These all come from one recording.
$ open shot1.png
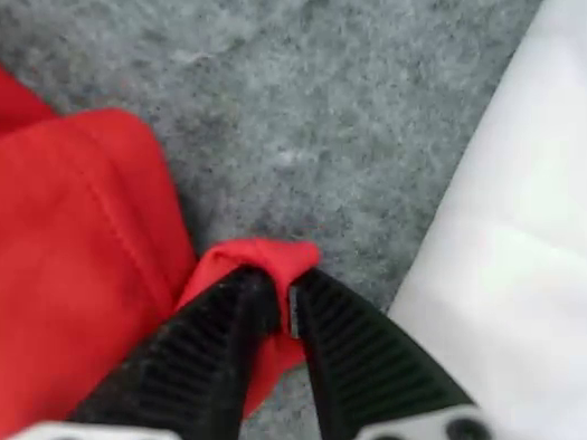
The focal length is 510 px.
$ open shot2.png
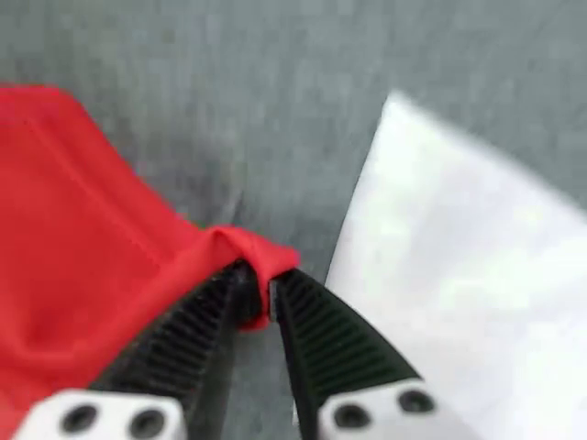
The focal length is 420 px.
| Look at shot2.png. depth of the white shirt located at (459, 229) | 197 mm |
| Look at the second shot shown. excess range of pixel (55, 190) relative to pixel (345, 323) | 56 mm |
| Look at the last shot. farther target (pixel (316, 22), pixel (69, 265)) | pixel (316, 22) |
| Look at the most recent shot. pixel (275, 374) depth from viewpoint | 189 mm |
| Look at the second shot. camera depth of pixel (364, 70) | 218 mm |
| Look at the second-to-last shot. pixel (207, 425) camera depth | 84 mm |
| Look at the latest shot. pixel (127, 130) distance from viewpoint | 183 mm |
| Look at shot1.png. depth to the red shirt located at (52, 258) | 105 mm |
